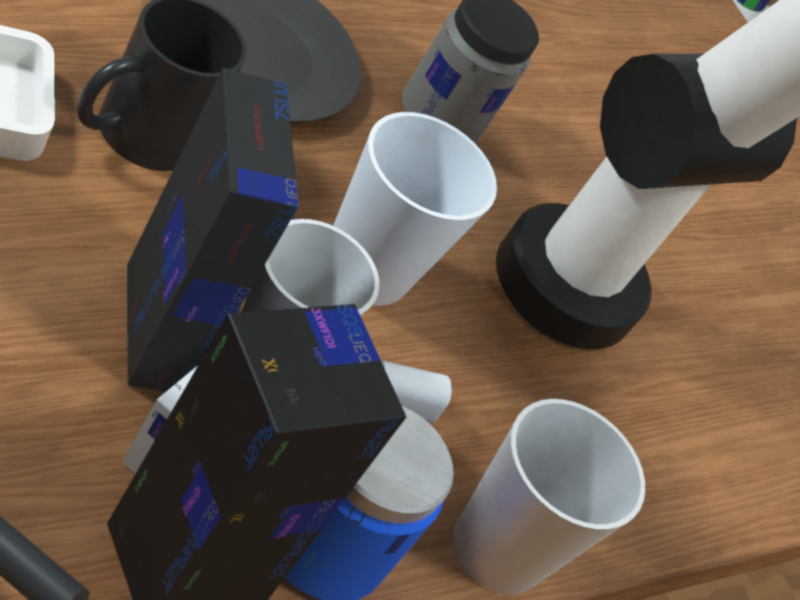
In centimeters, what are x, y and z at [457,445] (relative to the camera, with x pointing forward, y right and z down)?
(104.1, 3.7, 9.4)

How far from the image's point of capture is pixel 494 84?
3.856ft

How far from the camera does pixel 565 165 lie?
4.184 ft

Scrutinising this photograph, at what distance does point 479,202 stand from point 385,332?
10.8 cm

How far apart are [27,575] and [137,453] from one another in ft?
0.48

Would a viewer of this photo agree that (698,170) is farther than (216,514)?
Yes

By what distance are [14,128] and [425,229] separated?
0.27 metres

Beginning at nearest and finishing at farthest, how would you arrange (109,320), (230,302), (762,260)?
(230,302)
(109,320)
(762,260)

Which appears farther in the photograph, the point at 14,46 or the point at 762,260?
the point at 762,260

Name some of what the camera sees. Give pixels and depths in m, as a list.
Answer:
- box (255, 455): 0.745 m

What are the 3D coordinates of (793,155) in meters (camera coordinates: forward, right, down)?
(1.427, 0.348, -0.128)

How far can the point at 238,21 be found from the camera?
120.6 cm

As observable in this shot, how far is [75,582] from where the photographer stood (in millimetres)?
779

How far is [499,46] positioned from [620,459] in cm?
34.2

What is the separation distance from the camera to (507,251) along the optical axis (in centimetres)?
114.7

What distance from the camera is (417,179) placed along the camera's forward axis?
1.09 metres

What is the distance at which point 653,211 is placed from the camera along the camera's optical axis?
3.521ft

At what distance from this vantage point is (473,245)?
1.17 meters
